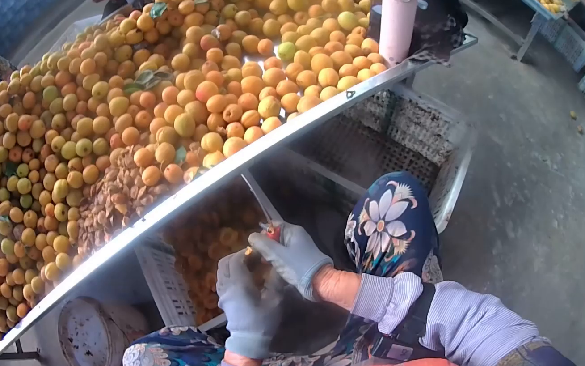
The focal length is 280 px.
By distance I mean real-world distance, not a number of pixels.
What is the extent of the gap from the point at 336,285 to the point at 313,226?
51.2cm

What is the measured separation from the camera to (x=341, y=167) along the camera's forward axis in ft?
2.935

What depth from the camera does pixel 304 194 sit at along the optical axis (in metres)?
0.808

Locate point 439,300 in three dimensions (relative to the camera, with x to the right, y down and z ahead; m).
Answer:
(0.168, 0.126, 0.256)

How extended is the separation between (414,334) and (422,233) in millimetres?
147

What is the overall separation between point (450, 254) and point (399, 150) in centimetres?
39.1

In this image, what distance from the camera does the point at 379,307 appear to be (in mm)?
282

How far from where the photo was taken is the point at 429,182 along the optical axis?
0.834m

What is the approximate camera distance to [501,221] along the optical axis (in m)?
0.767

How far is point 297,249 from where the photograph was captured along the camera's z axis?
33.1 centimetres

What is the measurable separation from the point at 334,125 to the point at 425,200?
2.012ft

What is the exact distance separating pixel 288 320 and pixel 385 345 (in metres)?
0.536

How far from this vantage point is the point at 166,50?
23.56 inches

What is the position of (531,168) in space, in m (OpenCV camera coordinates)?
(1.003, -0.098, 0.824)

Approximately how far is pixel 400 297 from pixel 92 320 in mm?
881

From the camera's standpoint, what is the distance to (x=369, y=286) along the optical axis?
29.4cm

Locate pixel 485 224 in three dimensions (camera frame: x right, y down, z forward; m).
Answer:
(0.680, 0.125, 0.782)

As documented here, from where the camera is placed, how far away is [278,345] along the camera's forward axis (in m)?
0.698
